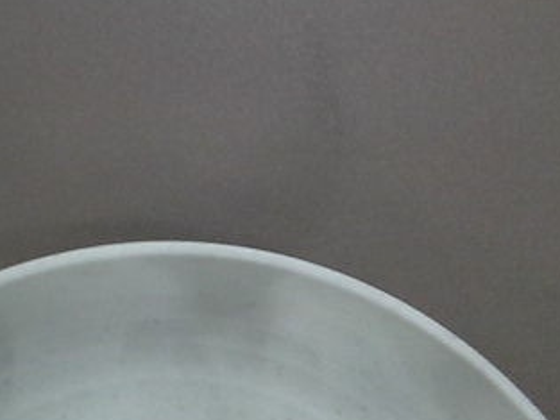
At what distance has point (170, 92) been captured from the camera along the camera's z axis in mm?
204

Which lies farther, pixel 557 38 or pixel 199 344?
pixel 557 38

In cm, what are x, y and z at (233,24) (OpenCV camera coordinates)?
(-1.2, -4.7, 21.1)

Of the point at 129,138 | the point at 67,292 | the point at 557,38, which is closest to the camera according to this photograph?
the point at 67,292

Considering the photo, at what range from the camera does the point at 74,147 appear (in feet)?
0.65

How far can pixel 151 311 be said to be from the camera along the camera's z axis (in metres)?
0.18

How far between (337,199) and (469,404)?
5.8 centimetres

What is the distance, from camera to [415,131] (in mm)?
214

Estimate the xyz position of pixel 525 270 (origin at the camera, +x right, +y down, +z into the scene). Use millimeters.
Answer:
(60, 15, 213)

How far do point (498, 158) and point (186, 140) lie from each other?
0.258 ft

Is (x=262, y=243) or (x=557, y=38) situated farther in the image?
(x=557, y=38)

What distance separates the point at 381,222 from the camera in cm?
20.8

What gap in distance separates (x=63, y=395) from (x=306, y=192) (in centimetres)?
7.6

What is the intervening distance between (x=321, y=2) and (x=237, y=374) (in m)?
0.10

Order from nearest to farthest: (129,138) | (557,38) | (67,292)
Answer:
(67,292), (129,138), (557,38)

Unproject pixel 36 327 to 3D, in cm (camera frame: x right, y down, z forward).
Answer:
(-5.1, 2.5, 17.0)

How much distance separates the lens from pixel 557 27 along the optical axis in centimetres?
22.8

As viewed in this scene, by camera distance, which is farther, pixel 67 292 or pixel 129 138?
pixel 129 138

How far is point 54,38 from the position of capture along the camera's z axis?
0.659ft

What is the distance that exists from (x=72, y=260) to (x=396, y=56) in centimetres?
10.2

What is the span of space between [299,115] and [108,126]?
0.157ft

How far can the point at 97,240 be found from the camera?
0.634ft

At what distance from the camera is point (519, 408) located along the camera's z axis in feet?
0.57
